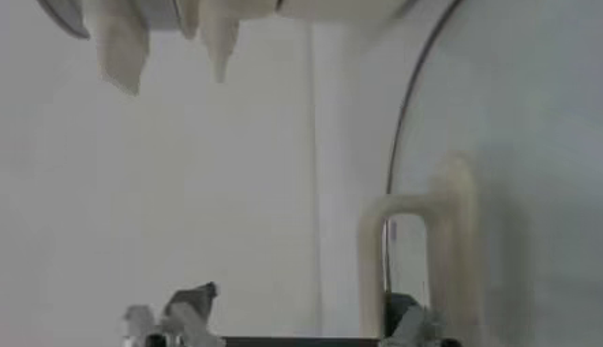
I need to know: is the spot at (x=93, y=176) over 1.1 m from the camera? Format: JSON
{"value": false}
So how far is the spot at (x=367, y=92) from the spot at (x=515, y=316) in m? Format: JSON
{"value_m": 0.220}
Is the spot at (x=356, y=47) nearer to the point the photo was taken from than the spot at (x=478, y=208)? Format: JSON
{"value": false}
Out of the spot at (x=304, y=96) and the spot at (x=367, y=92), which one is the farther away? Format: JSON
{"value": "spot at (x=304, y=96)"}
